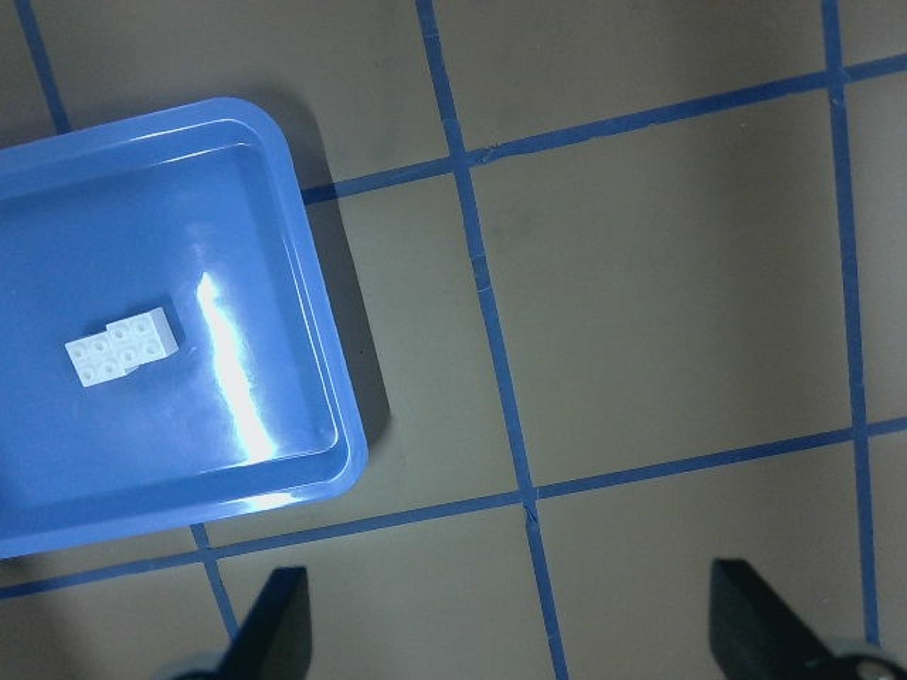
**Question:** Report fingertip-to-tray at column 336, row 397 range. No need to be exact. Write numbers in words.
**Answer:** Two hundred ninety millimetres

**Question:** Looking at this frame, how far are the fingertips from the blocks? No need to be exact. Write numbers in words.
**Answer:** Three hundred sixty-six millimetres

